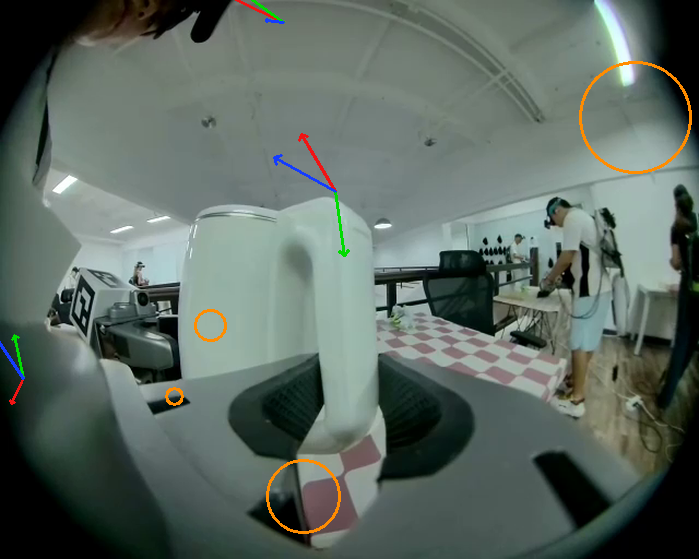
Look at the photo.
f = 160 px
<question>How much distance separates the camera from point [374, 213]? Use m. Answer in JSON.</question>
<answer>{"estimate_m": 5.90}</answer>
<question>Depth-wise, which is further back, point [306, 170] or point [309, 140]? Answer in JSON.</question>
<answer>{"estimate": "point [306, 170]"}</answer>
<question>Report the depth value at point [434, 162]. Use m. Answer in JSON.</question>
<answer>{"estimate_m": 3.25}</answer>
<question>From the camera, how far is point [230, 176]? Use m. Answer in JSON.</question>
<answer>{"estimate_m": 2.99}</answer>
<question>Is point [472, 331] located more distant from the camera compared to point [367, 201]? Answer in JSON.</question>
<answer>{"estimate": false}</answer>
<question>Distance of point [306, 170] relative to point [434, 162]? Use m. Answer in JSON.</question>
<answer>{"estimate_m": 3.06}</answer>
